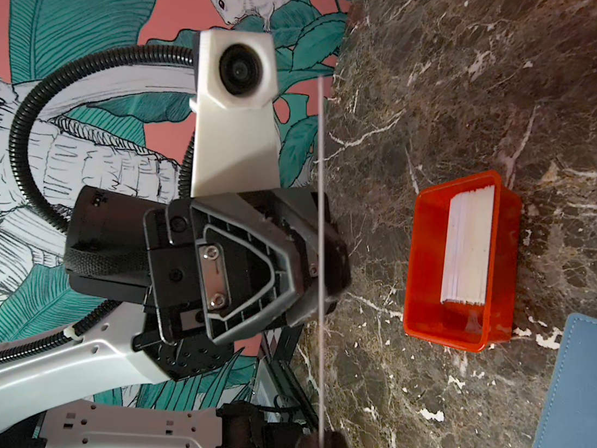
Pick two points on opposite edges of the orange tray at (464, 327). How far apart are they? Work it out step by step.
Real size ~ 9.5 cm
Edge pixels: (410, 255), (516, 264)
Size in pixels = sqrt((516 - 410)**2 + (264 - 255)**2) = 106 px
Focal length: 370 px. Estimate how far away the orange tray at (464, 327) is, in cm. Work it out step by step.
Distance = focal length * real size / size in pixels = 370 * 9.5 / 106 = 33.2 cm
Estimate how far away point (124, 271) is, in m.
0.238
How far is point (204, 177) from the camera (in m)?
0.195
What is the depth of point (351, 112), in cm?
63.0
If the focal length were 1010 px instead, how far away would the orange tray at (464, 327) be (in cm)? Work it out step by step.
Distance = focal length * real size / size in pixels = 1010 * 9.5 / 106 = 90.5 cm
